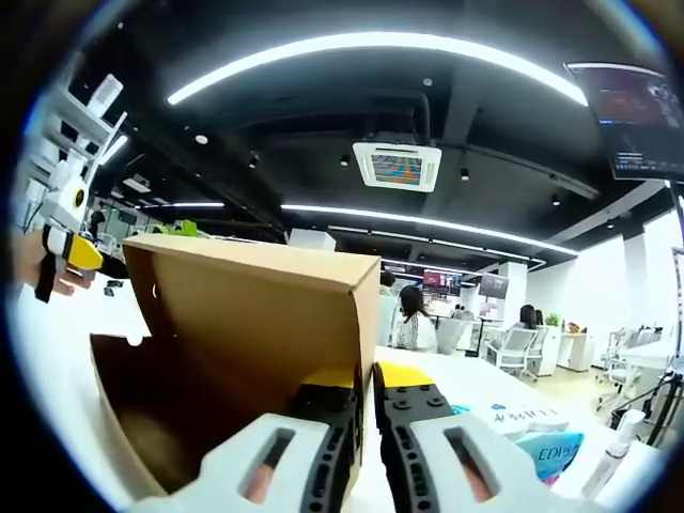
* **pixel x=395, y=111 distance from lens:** 6.6 ft
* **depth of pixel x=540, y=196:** 8.7 ft
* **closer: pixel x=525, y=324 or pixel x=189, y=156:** pixel x=525, y=324
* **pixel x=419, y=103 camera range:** 6.0 ft
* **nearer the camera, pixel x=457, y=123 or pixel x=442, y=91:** pixel x=442, y=91
